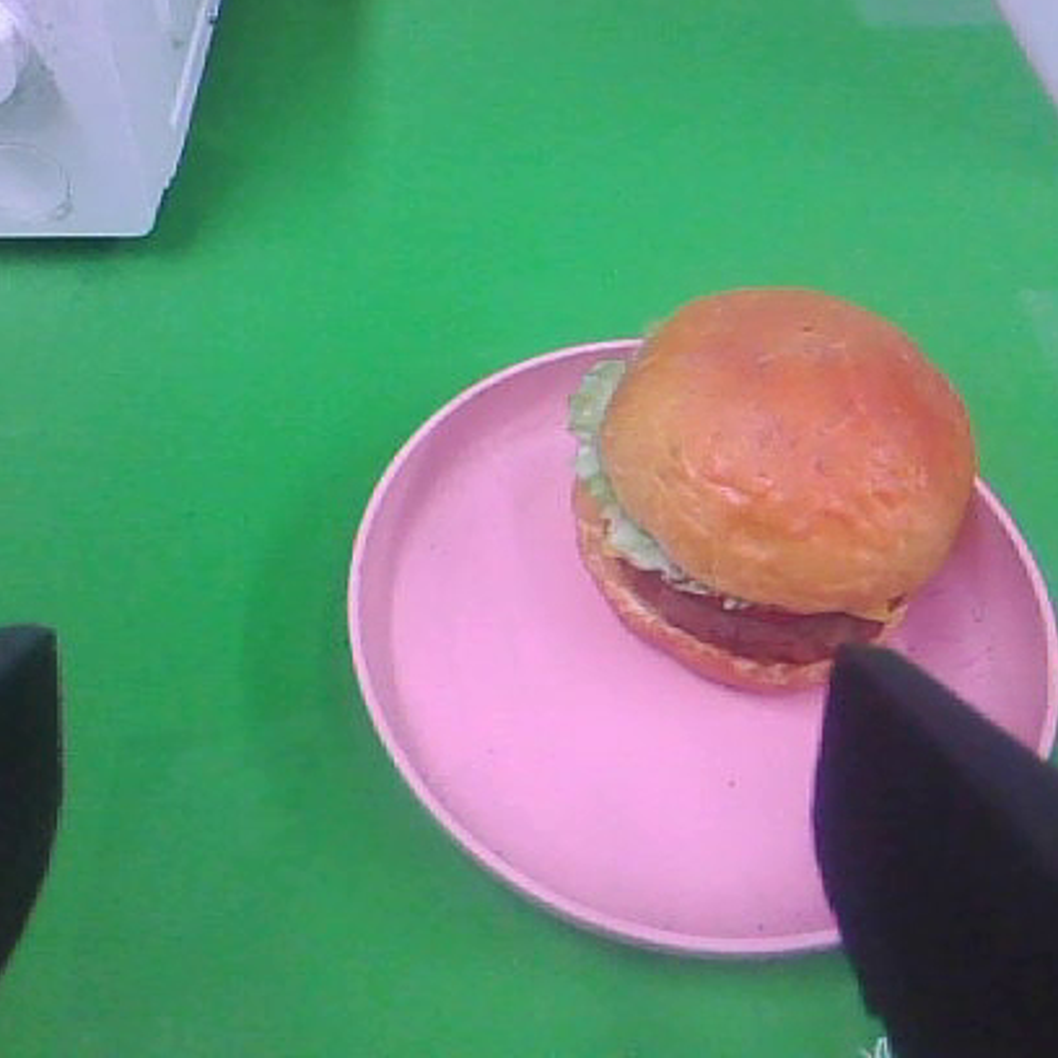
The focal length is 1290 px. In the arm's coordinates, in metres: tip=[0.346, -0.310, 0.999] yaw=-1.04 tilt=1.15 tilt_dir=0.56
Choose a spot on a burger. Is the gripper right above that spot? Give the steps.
Burger: pixel (776, 475)
Going straight down, the gripper lands: below the image
Error right in the image ~ 0.077 m
Error up in the image ~ 0.153 m
Image right, in the arm's axes = (cos(yaw), sin(yaw)) = (cos(-1.04), sin(-1.04)) = (0.506, -0.862)
Image up, in the arm's axes = (-sin(yaw), cos(yaw)) = (0.862, 0.506)
Move = error right * image right + error up * image up = 0.077 * (0.506, -0.862) + 0.153 * (0.862, 0.506) = (0.171, 0.011) m
Goal = tip + move = (0.346, -0.310) + (0.171, 0.011) = (0.517, -0.299) m
Distance to move = sqrt(0.171**2 + 0.011**2) = 0.171 m
Lined up (within 0.02 m)? 0.171 >= 0.02, so no
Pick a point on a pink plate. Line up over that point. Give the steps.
Pink plate: pixel (478, 672)
Going straight down, the gripper lands: below the image
Error right in the image ~ -0.003 m
Error up in the image ~ 0.155 m
Image right, in the arm's axes = (cos(yaw), sin(yaw)) = (cos(-1.04), sin(-1.04)) = (0.506, -0.862)
Image up, in the arm's axes = (-sin(yaw), cos(yaw)) = (0.862, 0.506)
Move = error right * image right + error up * image up = -0.003 * (0.506, -0.862) + 0.155 * (0.862, 0.506) = (0.132, 0.081) m
Goal = tip + move = (0.346, -0.310) + (0.132, 0.081) = (0.478, -0.229) m
Distance to move = sqrt(0.132**2 + 0.081**2) = 0.155 m
Already lined up (within 0.02 m)? 0.155 >= 0.02, so no
